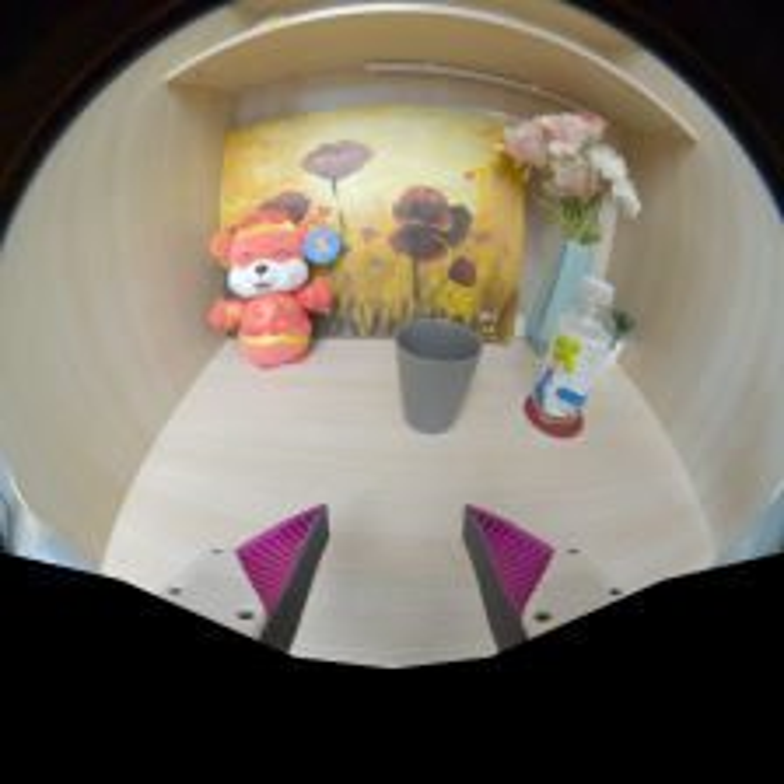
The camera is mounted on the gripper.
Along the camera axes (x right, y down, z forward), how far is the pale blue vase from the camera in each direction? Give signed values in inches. [9.7, -6.0, 15.3]
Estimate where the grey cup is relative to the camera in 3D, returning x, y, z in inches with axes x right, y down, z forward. [1.8, -0.8, 10.5]
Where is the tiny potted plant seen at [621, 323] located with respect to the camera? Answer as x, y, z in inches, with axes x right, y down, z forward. [16.1, -4.7, 16.7]
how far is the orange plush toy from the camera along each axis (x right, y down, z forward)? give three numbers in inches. [-6.5, -7.1, 13.4]
